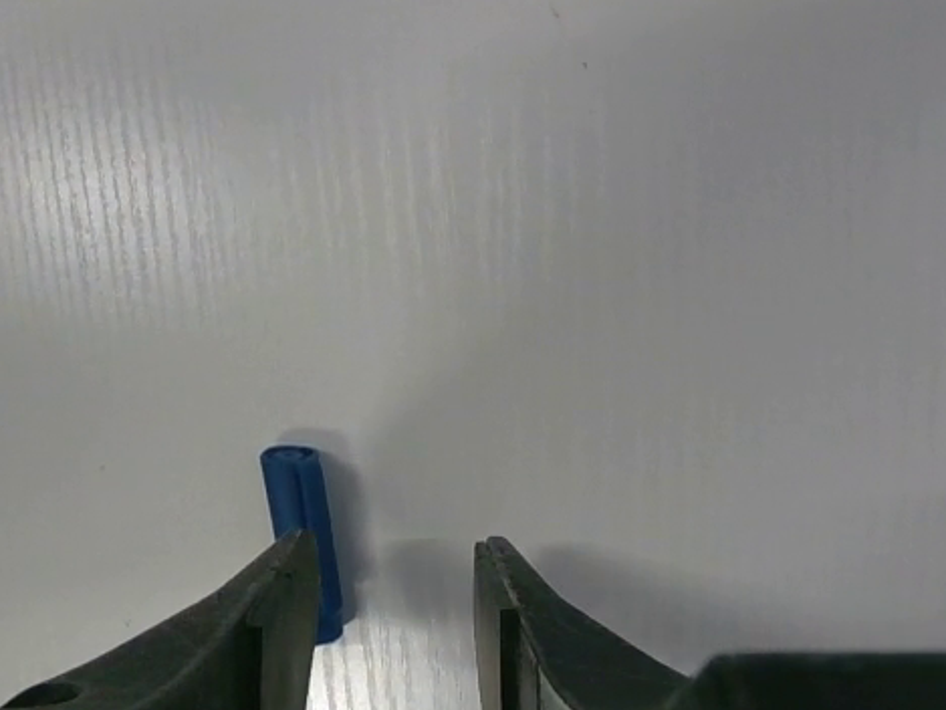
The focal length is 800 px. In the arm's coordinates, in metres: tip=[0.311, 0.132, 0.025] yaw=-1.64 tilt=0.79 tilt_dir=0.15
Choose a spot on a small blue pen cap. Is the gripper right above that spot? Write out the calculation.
Small blue pen cap: pixel (293, 468)
Spot straight below the gripper: (429, 523)
Error right in the image ~ -0.027 m
Error up in the image ~ 0.012 m
Image right, in the arm's axes = (cos(yaw), sin(yaw)) = (cos(-1.64), sin(-1.64)) = (-0.069, -0.998)
Image up, in the arm's axes = (-sin(yaw), cos(yaw)) = (0.998, -0.069)
Move = error right * image right + error up * image up = -0.027 * (-0.069, -0.998) + 0.012 * (0.998, -0.069) = (0.014, 0.026) m
Goal = tip + move = (0.311, 0.132) + (0.014, 0.026) = (0.325, 0.158) m
Distance to move = sqrt(0.014**2 + 0.026**2) = 0.030 m
Lined up (within 0.02 m)? 0.030 >= 0.02, so no
